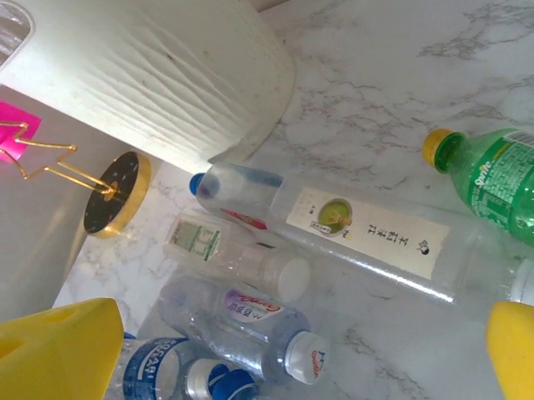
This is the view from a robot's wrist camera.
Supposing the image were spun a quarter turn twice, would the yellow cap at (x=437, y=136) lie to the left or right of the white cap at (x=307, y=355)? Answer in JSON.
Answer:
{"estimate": "left"}
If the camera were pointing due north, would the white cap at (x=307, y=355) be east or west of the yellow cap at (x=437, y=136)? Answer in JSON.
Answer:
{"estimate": "west"}
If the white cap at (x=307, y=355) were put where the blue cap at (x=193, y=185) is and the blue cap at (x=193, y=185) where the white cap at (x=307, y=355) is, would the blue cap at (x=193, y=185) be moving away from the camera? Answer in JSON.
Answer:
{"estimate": "no"}
